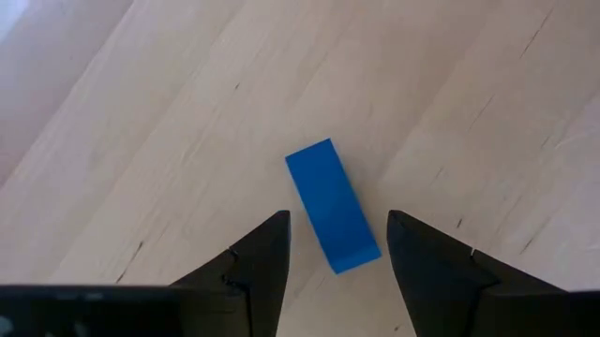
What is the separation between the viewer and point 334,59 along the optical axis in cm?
12.6

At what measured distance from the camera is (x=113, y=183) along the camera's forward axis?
13.3 cm

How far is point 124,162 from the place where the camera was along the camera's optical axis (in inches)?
5.24

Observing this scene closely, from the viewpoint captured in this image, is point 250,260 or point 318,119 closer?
point 250,260

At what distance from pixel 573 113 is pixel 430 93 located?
53 millimetres

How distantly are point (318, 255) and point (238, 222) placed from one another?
0.115 ft

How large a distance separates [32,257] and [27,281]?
1.0cm

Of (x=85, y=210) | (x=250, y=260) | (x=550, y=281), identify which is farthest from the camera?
(x=85, y=210)

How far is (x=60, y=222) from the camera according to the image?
134mm

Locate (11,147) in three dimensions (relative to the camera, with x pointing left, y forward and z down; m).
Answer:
(0.135, 0.140, -0.011)

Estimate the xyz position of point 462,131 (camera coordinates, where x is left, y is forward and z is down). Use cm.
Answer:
(-6.3, 11.8, -1.6)

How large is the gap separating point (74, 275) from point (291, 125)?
0.115m

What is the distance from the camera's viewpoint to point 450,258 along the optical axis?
0.069 metres

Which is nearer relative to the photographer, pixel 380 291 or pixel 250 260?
pixel 250 260

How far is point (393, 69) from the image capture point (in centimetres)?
12.3

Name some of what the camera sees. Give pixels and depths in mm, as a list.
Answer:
- small blue eraser [333,206]: 114 mm

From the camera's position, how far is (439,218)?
11.7 centimetres

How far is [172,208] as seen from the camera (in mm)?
129
